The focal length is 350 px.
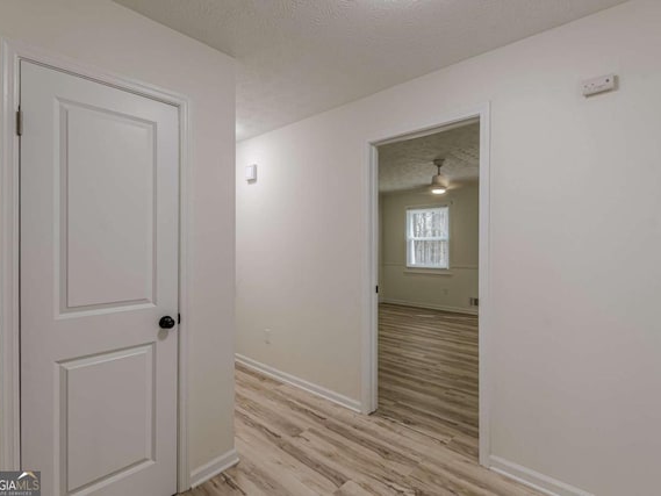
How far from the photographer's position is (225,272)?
2148 mm

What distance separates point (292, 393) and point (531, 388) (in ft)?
6.47

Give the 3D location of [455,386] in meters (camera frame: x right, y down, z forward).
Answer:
(1.20, 1.32, 3.28)

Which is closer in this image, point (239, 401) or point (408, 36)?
point (408, 36)

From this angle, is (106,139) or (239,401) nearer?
(106,139)

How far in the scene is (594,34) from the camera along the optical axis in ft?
5.60

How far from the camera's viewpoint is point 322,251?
9.98 feet

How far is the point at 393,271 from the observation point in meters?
7.99

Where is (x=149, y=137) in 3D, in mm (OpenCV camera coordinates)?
(-924, -564, 1785)

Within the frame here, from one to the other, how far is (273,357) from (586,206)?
290 centimetres

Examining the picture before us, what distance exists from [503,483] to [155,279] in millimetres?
2205

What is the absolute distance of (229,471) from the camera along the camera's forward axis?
2.06m

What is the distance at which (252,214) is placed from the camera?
12.2 ft

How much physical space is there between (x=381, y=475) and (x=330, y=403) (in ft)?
3.17

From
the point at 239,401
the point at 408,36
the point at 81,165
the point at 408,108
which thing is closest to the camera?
the point at 81,165

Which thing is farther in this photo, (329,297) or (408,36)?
(329,297)

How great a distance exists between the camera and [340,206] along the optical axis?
2885 mm

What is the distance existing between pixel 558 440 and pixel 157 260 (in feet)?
7.62

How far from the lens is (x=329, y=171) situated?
9.77 feet

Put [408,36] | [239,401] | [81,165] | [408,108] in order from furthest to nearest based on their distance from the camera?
1. [239,401]
2. [408,108]
3. [408,36]
4. [81,165]

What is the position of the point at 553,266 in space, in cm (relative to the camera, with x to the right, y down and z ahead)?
(121, 10, 184)

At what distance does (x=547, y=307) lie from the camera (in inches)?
73.3

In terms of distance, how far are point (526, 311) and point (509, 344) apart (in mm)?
222
